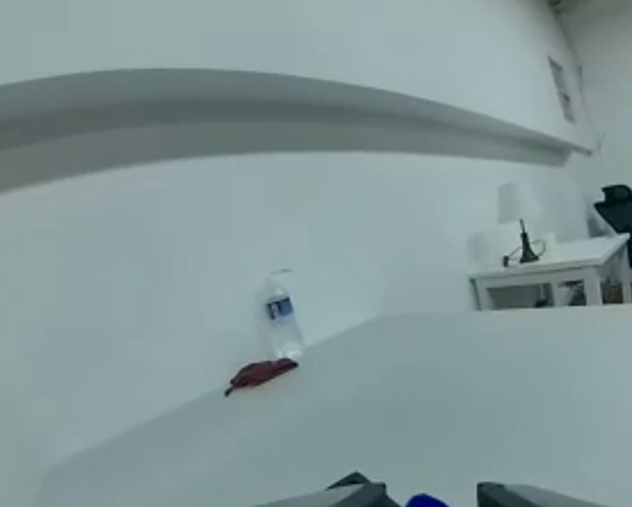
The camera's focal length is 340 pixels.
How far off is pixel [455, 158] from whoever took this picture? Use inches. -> 51.4 in
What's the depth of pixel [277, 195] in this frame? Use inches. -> 35.1 in
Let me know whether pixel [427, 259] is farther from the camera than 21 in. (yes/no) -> yes
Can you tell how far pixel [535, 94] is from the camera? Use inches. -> 64.1 in
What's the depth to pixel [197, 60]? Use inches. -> 26.7 in
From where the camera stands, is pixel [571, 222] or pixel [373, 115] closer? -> pixel [373, 115]
